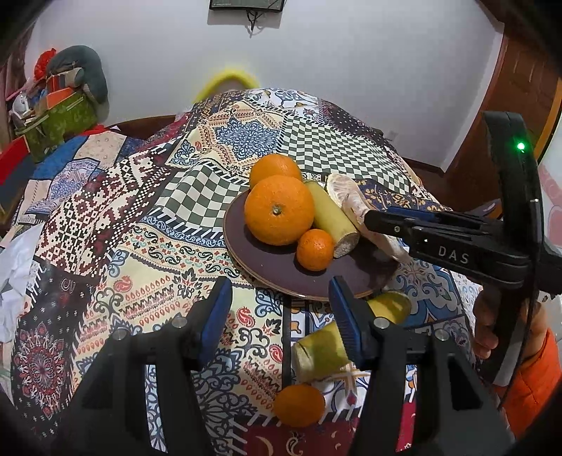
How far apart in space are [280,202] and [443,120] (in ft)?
6.976

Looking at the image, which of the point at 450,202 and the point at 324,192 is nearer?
the point at 324,192

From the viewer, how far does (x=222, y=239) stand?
0.681ft

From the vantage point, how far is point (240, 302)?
169 millimetres

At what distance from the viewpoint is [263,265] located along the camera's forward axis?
0.621 feet

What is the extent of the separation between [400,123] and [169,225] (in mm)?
1862

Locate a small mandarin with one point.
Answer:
(315, 245)

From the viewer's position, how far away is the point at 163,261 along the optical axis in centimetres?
17.5

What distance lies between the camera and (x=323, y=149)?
398 millimetres

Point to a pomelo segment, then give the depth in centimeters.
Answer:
(339, 187), 27.4 centimeters

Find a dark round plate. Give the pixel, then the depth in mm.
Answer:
[281,277], 180 mm

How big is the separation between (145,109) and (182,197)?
1.401 m

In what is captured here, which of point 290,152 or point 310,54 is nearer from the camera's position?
point 290,152

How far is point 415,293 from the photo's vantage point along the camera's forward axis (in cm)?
19.8

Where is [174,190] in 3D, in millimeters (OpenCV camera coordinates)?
(-120, -40, 218)

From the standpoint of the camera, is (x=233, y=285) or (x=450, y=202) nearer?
(x=233, y=285)

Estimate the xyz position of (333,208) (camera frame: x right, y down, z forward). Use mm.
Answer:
(55, -19, 225)

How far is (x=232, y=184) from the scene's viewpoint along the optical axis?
0.285 metres

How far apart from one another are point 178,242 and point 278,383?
15.5 centimetres

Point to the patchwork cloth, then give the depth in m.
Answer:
(123, 245), 0.156 m

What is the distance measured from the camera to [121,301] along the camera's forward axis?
132 mm
